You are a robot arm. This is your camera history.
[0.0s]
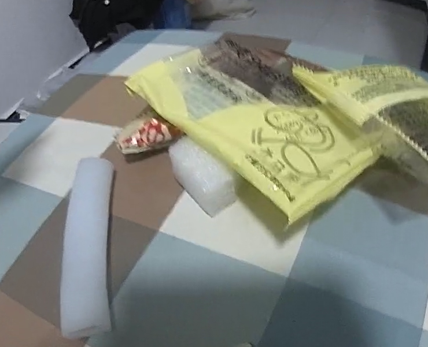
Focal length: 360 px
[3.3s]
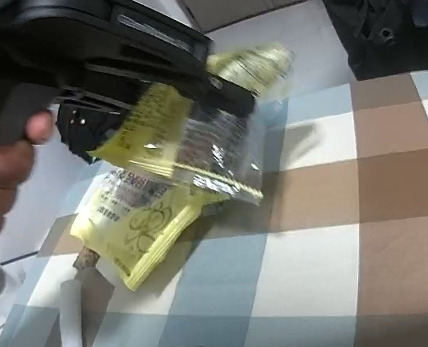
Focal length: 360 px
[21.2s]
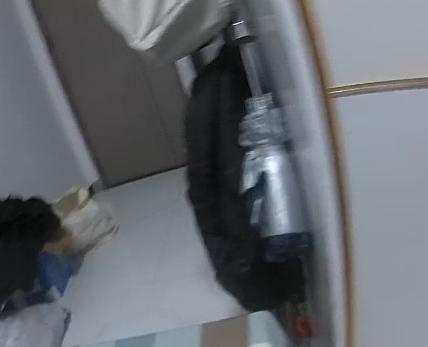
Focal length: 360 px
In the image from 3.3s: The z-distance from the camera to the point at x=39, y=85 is thirteen centimetres.
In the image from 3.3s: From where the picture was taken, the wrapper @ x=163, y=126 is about twenty centimetres away.
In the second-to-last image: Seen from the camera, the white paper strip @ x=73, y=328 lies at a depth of twenty-four centimetres.
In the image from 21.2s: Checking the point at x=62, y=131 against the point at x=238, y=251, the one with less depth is the point at x=238, y=251.
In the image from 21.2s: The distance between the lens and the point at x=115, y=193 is two hundred forty-eight centimetres.
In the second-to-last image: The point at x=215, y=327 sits twenty centimetres from the camera.
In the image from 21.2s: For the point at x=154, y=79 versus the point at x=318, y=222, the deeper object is the point at x=154, y=79.
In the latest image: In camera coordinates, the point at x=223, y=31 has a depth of forty-nine centimetres.
